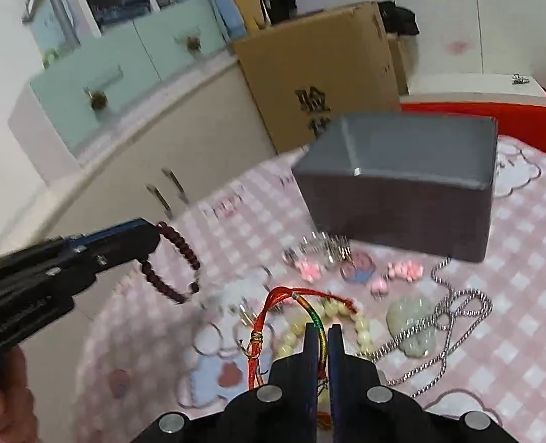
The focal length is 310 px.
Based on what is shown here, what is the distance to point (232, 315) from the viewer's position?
23.9 cm

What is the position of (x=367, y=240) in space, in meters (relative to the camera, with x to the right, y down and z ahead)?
(0.074, 0.014, 0.239)

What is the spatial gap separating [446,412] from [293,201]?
0.240 meters

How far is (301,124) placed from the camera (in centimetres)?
106.3

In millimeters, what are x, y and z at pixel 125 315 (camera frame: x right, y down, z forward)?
(-158, 92, 294)

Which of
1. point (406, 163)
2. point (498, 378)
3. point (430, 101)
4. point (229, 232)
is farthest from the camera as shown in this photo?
point (430, 101)

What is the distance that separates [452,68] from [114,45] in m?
1.426

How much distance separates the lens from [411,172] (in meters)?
0.275

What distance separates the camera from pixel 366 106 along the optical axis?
3.021 feet

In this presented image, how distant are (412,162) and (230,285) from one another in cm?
19.7

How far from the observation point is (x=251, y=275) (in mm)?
265

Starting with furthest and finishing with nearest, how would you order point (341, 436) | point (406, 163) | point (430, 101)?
point (430, 101) > point (406, 163) > point (341, 436)

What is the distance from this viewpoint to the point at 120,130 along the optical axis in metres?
0.790

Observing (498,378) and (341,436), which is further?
(498,378)

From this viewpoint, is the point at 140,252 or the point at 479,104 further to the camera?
the point at 479,104

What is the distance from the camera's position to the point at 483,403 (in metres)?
0.118

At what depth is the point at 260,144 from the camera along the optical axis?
114.4cm

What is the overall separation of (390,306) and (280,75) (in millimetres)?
935

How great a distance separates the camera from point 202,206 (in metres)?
0.389

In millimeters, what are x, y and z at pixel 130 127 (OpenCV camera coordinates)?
(-399, -265, 781)

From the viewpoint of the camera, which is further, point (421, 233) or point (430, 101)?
point (430, 101)

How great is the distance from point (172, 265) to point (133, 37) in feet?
2.651

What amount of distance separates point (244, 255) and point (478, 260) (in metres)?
0.197
